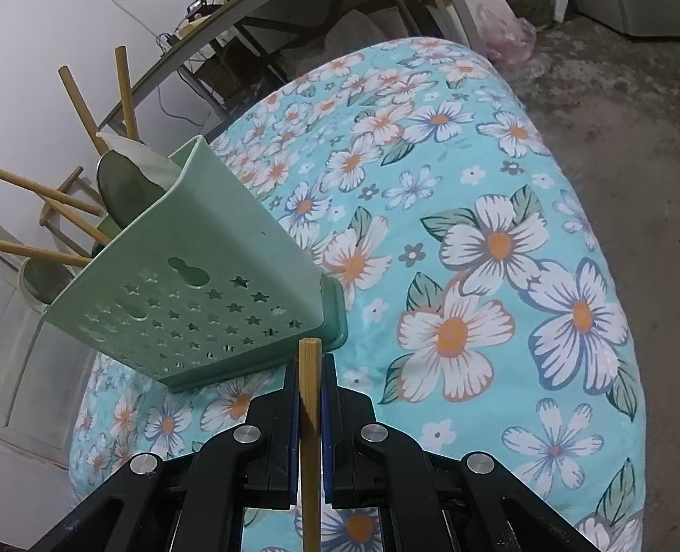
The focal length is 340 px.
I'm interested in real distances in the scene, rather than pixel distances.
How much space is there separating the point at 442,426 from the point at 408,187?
169 mm

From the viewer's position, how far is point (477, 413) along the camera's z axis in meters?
0.142

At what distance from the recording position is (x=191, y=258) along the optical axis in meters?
0.144

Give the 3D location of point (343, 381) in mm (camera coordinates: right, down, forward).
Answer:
(3, 61, 189)

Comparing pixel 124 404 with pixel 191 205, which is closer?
pixel 191 205

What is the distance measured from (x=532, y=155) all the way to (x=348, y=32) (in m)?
1.182

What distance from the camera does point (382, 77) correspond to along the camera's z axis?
374 mm

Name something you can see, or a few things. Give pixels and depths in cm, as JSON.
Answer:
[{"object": "floral cloth", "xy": [470, 254], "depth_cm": 18.8}, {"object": "pale green perforated utensil holder", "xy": [196, 276], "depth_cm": 15.4}, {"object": "green spoon", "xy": [125, 188], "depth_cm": 13.2}]

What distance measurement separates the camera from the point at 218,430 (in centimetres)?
21.4

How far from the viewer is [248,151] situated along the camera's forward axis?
17.83 inches

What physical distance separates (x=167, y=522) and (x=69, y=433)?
178.2 cm

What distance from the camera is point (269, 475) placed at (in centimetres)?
6.5

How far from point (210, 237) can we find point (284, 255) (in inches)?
2.09

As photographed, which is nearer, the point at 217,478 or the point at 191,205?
the point at 217,478

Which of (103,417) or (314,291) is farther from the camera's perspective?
(103,417)

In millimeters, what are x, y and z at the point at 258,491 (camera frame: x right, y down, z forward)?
(-17, 47, 61)

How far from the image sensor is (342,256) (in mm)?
247

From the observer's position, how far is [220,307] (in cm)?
17.6
